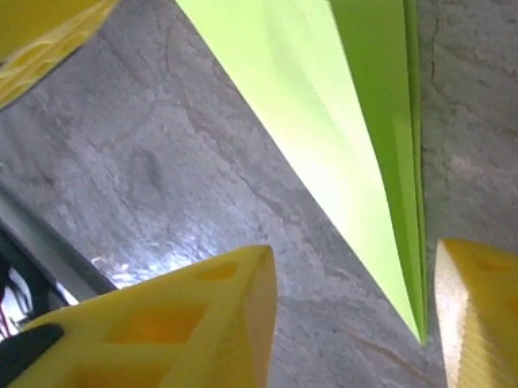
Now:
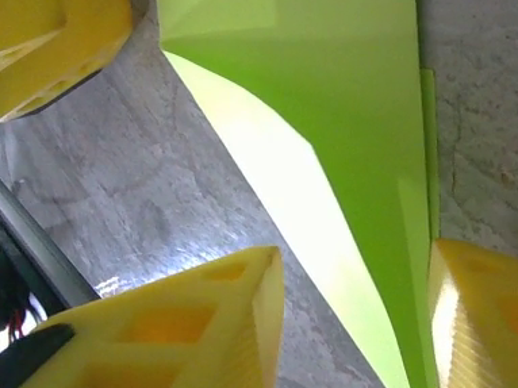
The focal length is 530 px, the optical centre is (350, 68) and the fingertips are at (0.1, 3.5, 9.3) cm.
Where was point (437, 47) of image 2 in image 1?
out of view
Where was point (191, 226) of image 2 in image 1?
[183, 164]
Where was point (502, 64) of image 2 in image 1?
out of view
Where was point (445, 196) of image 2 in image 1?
[426, 85]
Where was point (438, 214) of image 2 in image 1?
[420, 103]
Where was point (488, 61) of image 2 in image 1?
out of view
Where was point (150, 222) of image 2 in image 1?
[141, 169]
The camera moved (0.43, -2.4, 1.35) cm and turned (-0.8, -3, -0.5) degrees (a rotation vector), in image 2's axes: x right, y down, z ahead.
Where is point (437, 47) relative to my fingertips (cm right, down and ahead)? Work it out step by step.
Match in image 1: out of view, so can't triangulate
Depth ≈ 10.4 cm
Right of the camera = (x - centre x) × depth / focal length = (437 - 350) × 10.4 / 530 = 1.7 cm
Down from the camera = (y - centre y) × depth / focal length = (47 - 68) × 10.4 / 530 = -0.4 cm
Offset = (right, down, depth) - fingertips = (1.7, -0.4, 10.4) - (0.1, 3.5, 9.3) = (1.6, -3.9, 1.1) cm
Is that point where the fingertips would close? no
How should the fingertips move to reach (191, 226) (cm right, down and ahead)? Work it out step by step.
Match in image 1: (183, 164)
Lens distortion: small
Without the rotation = (183, 164) rotated by (0.8, 3, 0.5) degrees = (213, 154)
Parallax in y = 154 - 226 = -72 px
Pixels from centre = 154 - 68 = 86 px
Depth = (focal length × move down - pixels from centre × move ahead) / parallax = (530 × (-2.4) - 86 × 1.35) / (-72) = (-1272 - 116.1) / (-72) = -1388.1 / (-72) = 19.3 cm
Right of the camera = (x - centre x) × depth / focal length = (191 - 350) × 19.3 / 530 = -5.8 cm
Down from the camera = (y - centre y) × depth / focal length = (226 - 68) × 19.3 / 530 = 5.8 cm
Offset = (right, down, depth) - fingertips = (-5.8, 5.8, 19.3) - (0.1, 3.5, 9.3) = (-5.9, 2.3, 10.0) cm
Is that point where the fingertips would close? no
